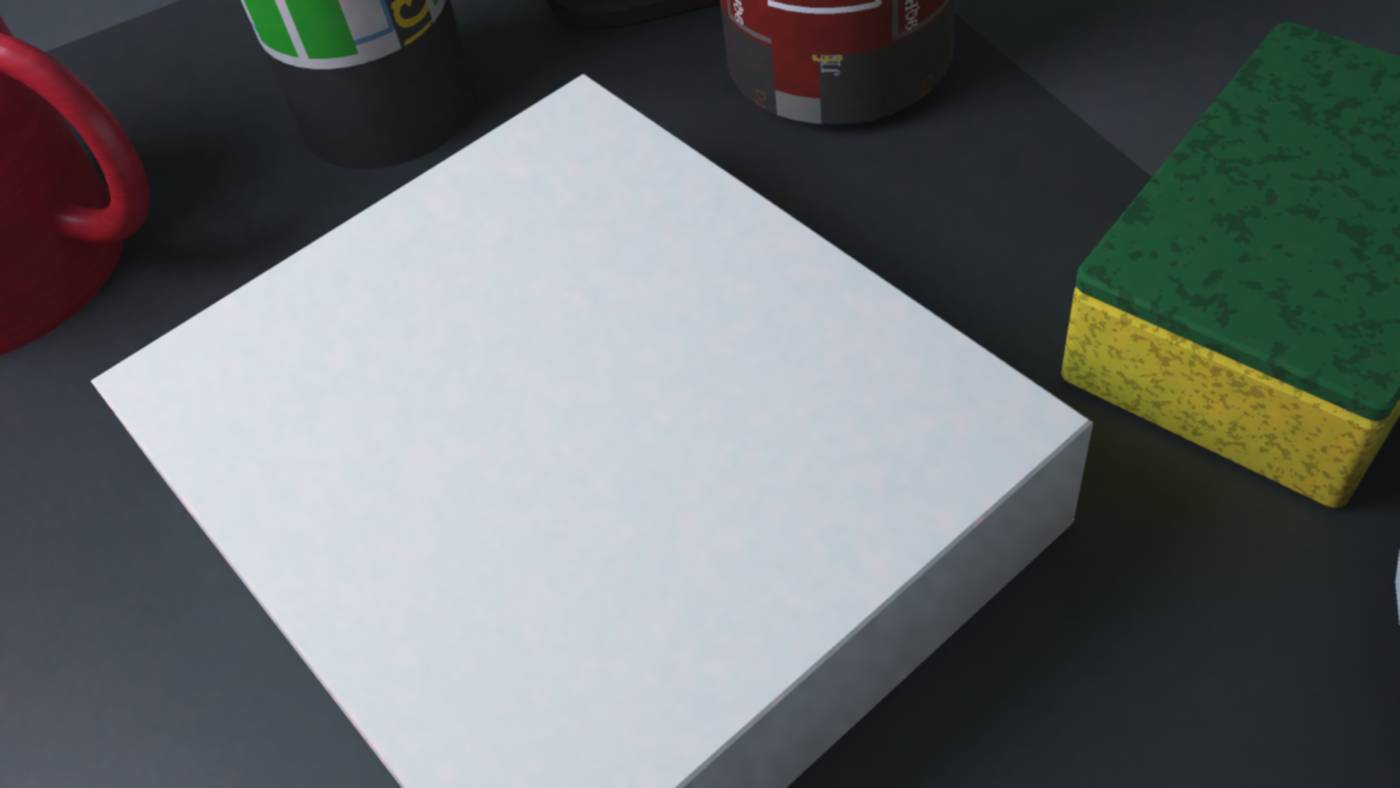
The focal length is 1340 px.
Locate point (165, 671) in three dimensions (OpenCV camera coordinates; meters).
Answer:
(-0.129, 0.067, 0.322)

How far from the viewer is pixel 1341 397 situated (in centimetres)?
28.7

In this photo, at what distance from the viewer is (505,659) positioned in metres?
0.267

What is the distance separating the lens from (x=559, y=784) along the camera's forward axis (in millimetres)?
250

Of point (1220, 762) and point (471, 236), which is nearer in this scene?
point (1220, 762)

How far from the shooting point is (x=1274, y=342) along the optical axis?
0.296 metres

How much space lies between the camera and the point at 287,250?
410 millimetres

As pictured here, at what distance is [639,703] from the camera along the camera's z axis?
10.16 inches

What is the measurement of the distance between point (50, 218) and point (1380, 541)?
0.363 metres

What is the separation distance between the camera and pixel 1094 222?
380 mm

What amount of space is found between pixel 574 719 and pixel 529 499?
5.4 cm

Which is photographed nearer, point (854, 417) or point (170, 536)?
point (854, 417)

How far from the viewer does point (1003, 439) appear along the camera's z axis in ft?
0.942

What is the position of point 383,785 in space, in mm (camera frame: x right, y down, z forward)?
(-71, 87, 298)

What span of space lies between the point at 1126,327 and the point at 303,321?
200mm

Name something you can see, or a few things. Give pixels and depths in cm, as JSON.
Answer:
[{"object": "sponge", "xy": [1263, 272], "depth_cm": 30.9}]

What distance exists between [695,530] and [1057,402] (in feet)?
0.276

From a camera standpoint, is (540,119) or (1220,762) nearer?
(1220,762)
